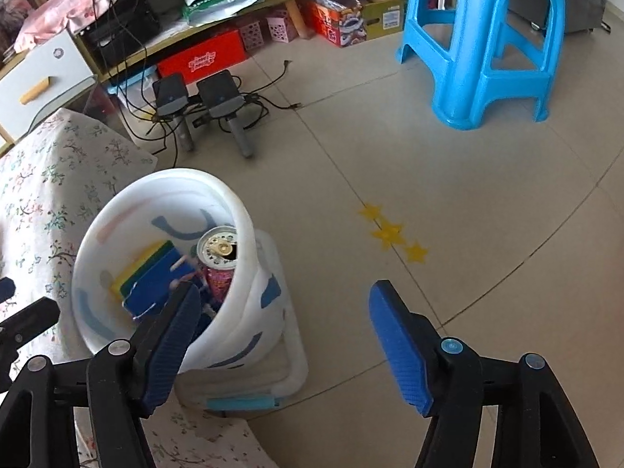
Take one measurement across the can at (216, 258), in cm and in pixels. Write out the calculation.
True size ≈ 6.8 cm
Opposite edges: (216, 227), (216, 299)
Size in the image = 299 − 227 = 72 px
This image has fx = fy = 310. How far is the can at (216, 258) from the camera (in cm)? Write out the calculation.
Distance from the camera = focal length × true size / size in the image = 310 × 6.8 / 72 = 29.3 cm
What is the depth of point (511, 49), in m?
0.762
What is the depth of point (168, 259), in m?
0.295
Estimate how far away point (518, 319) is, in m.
0.398
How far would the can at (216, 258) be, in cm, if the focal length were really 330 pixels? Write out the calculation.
Distance from the camera = focal length × true size / size in the image = 330 × 6.8 / 72 = 31.2 cm
